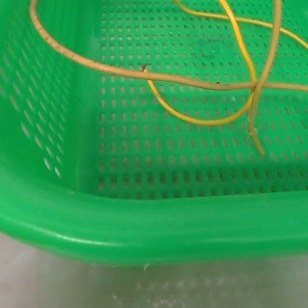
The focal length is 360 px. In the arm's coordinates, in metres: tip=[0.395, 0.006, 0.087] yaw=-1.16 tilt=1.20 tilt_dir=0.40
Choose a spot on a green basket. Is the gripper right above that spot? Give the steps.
Green basket: at (133, 225)
Going straight down, the gripper lands at: (153, 264)
Offset right in the picture ≈ -0.005 m
Offset up in the picture ≈ 0.003 m
Picture right, in the arm's axes = (cos(yaw), sin(yaw)) = (cos(-1.16), sin(-1.16)) = (0.399, -0.917)
Picture up, in the arm's axes = (-sin(yaw), cos(yaw)) = (0.917, 0.399)
Move = offset right * picture right + offset up * picture up = -0.005 * (0.399, -0.917) + 0.003 * (0.917, 0.399) = (0.001, 0.006) m
New position = tip + move = (0.395, 0.006) + (0.001, 0.006) = (0.396, 0.012) m
Distance to move = sqrt(0.001^2 + 0.006^2) = 0.006 m
Lined up (within 0.02 m)? 0.006 < 0.02, so yes
